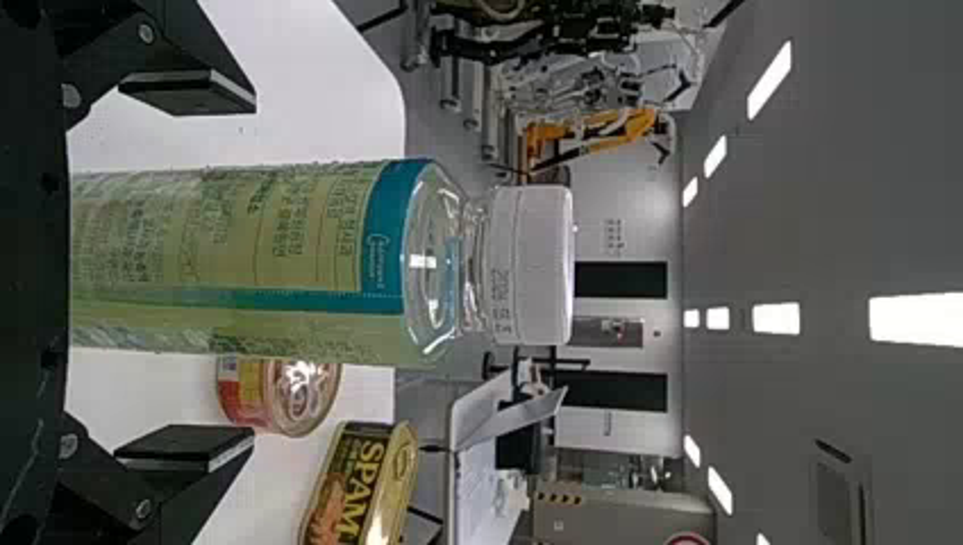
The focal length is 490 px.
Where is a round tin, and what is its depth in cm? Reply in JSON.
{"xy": [278, 398], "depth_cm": 24.7}
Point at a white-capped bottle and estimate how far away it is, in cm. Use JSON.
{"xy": [262, 264], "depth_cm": 11.3}
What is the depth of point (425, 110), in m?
2.846
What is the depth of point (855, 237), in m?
3.466
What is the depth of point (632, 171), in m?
9.007
